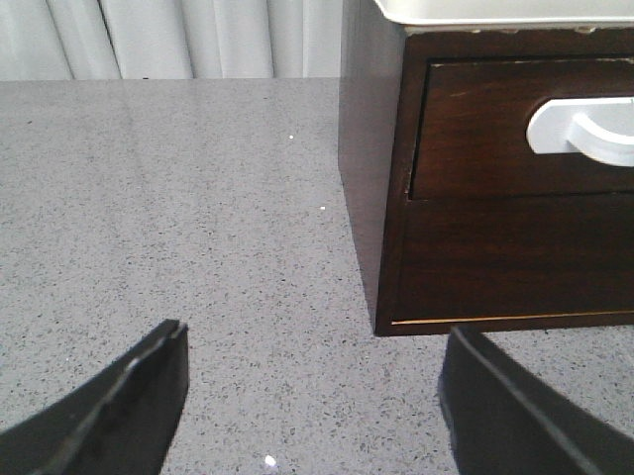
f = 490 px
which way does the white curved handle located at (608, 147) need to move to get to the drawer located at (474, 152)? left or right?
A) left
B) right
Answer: A
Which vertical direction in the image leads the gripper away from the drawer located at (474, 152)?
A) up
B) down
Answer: B
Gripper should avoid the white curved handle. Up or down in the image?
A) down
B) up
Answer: A
